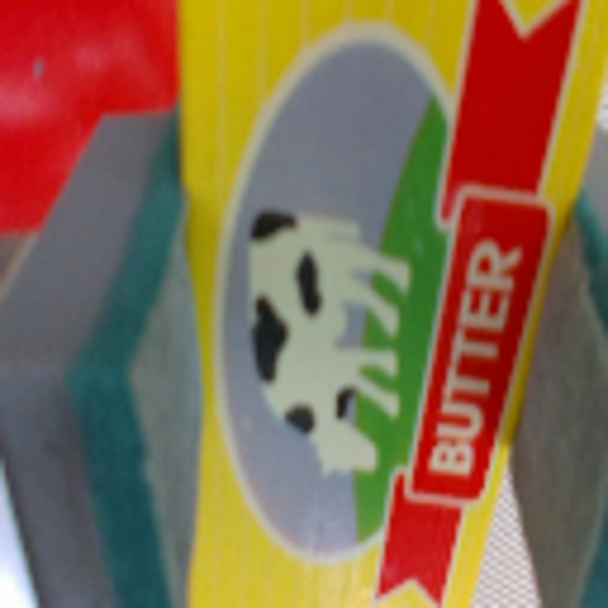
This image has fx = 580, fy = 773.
the butter box seen at (358, 311) distance from viewpoint (metres): 0.071
the surface at (368, 125) depth (from camera) (metres): 0.064
the surface at (491, 467) depth estimate (metres): 0.080
